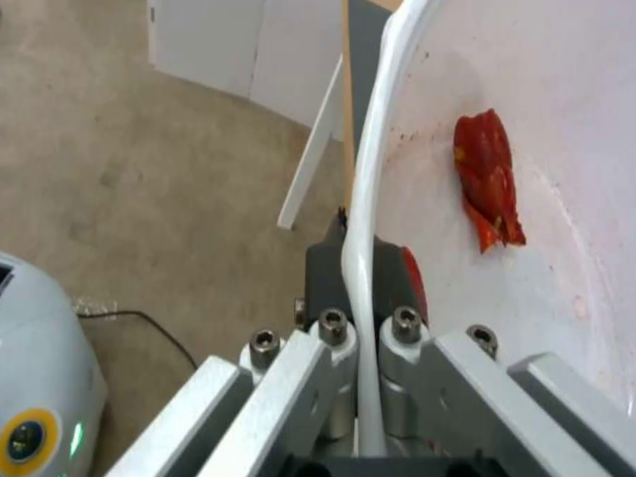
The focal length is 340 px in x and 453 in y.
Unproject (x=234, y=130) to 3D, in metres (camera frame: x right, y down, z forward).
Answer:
(-0.345, -0.333, 1.393)

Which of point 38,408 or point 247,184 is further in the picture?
point 247,184

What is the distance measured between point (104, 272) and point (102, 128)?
1.484ft

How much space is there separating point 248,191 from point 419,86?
1.16 metres

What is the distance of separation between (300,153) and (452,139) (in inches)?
50.05

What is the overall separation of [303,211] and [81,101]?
86.4 centimetres

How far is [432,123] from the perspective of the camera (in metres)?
0.17

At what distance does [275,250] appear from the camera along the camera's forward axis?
1.19 meters

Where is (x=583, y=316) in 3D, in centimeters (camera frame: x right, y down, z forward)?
(15.8, 3.5, 20.0)

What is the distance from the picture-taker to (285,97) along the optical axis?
148.3 centimetres

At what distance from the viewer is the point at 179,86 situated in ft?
4.63

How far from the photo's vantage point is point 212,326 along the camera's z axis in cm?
101.2

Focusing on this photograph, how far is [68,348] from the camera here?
0.68m

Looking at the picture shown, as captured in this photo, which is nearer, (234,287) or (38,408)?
(38,408)

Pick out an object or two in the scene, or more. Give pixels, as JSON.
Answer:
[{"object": "bowl", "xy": [574, 123]}]

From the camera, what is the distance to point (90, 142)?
3.802 feet

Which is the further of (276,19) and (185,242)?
(276,19)

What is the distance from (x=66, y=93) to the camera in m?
1.21
